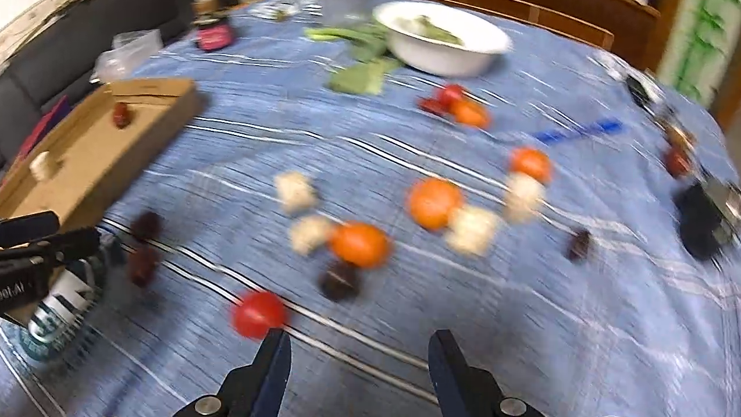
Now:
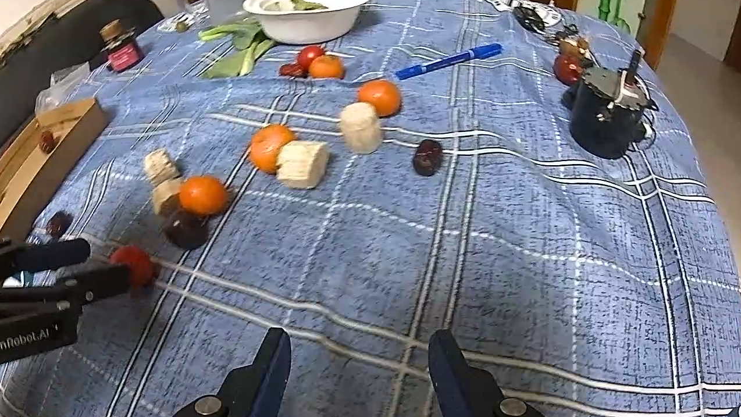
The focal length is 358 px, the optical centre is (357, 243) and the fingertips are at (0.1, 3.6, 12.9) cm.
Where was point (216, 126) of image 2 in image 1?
[353, 153]
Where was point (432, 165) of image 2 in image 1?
[583, 254]
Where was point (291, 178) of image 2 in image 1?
[459, 245]
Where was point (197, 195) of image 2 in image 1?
[361, 247]
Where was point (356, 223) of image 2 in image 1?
[520, 304]
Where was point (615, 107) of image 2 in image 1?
[723, 224]
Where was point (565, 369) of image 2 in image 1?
out of view
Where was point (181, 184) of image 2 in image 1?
[336, 226]
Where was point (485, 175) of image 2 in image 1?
[620, 271]
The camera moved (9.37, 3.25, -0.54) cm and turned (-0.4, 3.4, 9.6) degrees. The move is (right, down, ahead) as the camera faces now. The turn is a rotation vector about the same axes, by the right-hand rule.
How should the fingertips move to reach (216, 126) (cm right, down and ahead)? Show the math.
In image 1: (353, 153)
Lens distortion: too large to triangulate
Estimated depth: about 28.2 cm
Right of the camera: about -12.3 cm
Down from the camera: about -10.2 cm
Offset = (right, down, depth) - fingertips = (-12.3, -10.2, 28.2) - (0.1, 3.6, 12.9) = (-12.4, -13.8, 15.3) cm
If I closed now, would that point be between the fingertips? no
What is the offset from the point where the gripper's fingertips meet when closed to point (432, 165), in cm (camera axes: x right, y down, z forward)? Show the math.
In image 1: (583, 254)
Lens distortion: too large to triangulate
Estimated depth: about 22.5 cm
Right of the camera: about 4.9 cm
Down from the camera: about -5.1 cm
Offset = (right, down, depth) - fingertips = (4.9, -5.1, 22.5) - (0.1, 3.6, 12.9) = (4.8, -8.7, 9.6) cm
If I closed now, would that point be between the fingertips? no
